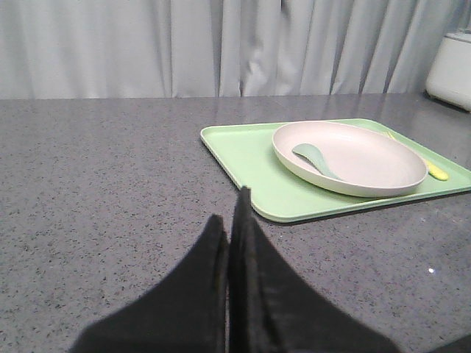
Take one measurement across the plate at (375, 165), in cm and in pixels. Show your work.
Actual size: about 21.4 cm
Edge pixels: (272, 140), (424, 178)
Size in the image = sqrt((424 - 272)^2 + (178 - 140)^2) = 157 px
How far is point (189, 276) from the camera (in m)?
0.080
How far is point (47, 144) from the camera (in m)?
0.526
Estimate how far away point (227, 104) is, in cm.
78.6
